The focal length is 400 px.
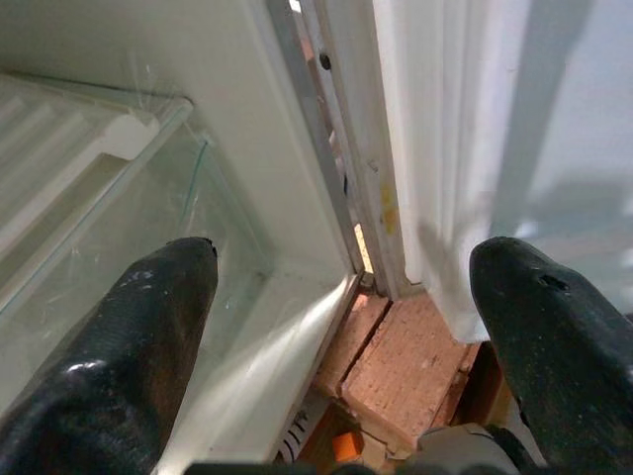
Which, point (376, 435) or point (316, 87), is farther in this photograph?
point (376, 435)

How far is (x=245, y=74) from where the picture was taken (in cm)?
24.6

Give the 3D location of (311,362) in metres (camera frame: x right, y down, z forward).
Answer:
(-0.010, 0.125, 0.400)

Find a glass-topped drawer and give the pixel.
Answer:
(149,198)

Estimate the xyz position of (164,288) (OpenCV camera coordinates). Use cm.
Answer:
(-2.7, 0.9, 7.0)

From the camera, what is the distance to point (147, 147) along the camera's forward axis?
0.27 m

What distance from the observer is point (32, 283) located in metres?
0.23

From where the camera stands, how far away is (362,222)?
34.0 centimetres

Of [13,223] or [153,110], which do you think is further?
[153,110]

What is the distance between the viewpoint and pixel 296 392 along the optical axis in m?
0.39

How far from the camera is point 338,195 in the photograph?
32.3cm

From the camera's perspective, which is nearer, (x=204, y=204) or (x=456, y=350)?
(x=204, y=204)

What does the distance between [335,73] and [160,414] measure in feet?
0.67

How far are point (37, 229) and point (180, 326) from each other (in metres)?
0.23

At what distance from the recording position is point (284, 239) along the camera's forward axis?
0.42m

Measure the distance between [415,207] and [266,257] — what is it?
0.21 meters

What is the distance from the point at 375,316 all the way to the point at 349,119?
0.886 feet

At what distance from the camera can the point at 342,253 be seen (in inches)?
15.63
